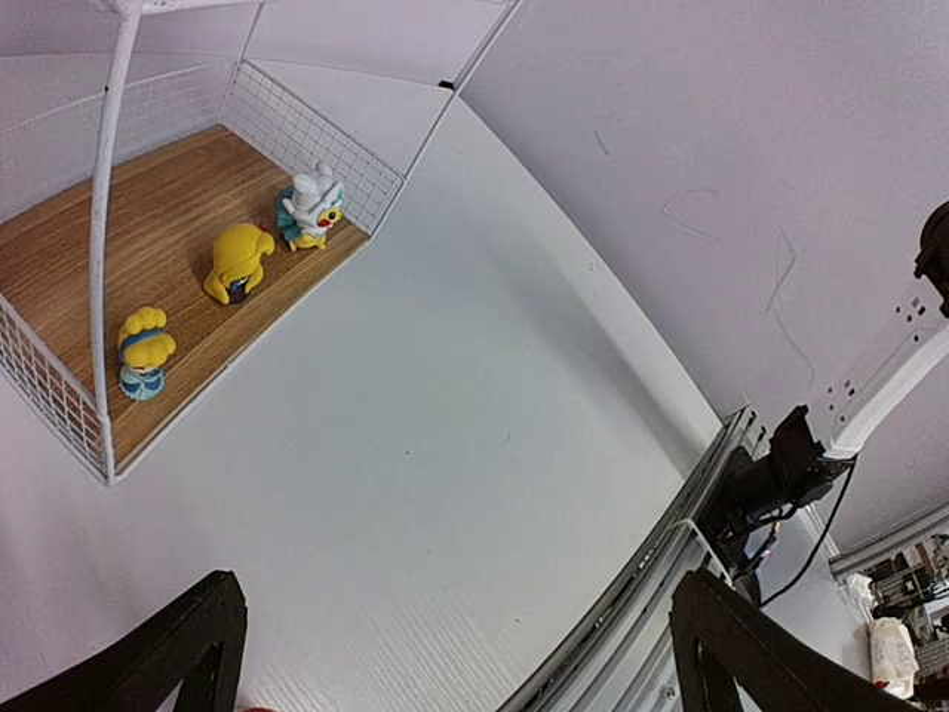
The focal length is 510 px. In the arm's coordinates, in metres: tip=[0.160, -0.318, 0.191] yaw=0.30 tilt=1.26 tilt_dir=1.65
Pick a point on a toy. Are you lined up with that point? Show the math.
Toy: at (242, 244)
Spot straight below the gripper: (255, 662)
Offset right in the picture ≈ -0.077 m
Offset up in the picture ≈ 0.212 m
Picture right, in the arm's axes = (cos(yaw), sin(yaw)) = (cos(0.30), sin(0.30)) = (0.955, 0.296)
Picture up, in the arm's axes = (-sin(yaw), cos(yaw)) = (-0.296, 0.955)
Move = offset right × picture right + offset up × picture up = -0.077 × (0.955, 0.296) + 0.212 × (-0.296, 0.955) = (-0.136, 0.180) m
Goal = tip + move = (0.160, -0.318) + (-0.136, 0.180) = (0.024, -0.138) m
Length of the move = √((-0.136)² + 0.180²) = 0.226 m
Lined up (within 0.02 m)? 0.226 ≥ 0.02, so no
